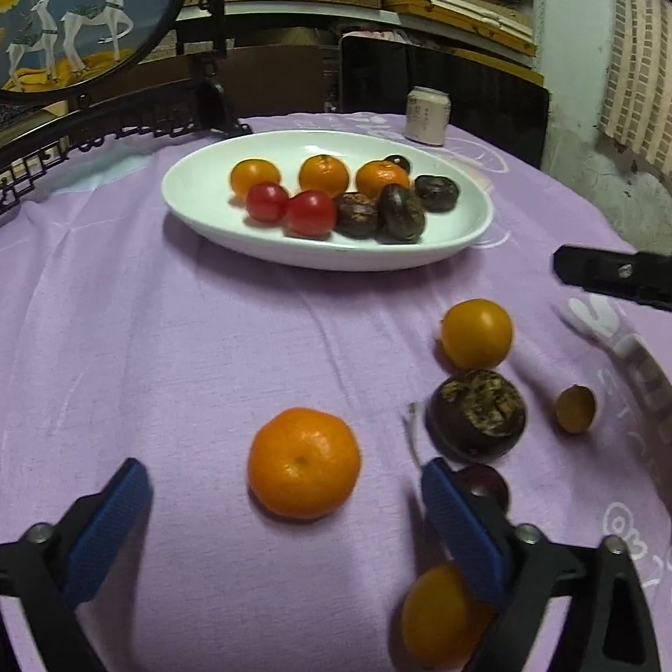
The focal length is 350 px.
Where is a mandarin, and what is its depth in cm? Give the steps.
Pixel: (304, 462)
Opposite edges: (249, 451), (357, 478)
Size in the image = √((357 - 249)² + (478 - 451)²) = 111 px
True size ≈ 3.6 cm
Distance from the camera = focal length × true size / size in the image = 350 × 3.6 / 111 = 11.4 cm
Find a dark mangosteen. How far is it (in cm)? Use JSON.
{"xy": [478, 414], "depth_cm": 11.8}
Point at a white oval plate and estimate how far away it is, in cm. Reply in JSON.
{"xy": [192, 188], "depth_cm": 24.8}
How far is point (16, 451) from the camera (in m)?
0.128
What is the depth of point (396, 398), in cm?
14.9
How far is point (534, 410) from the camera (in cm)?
14.2
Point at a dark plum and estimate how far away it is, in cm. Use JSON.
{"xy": [484, 482], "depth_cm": 10.1}
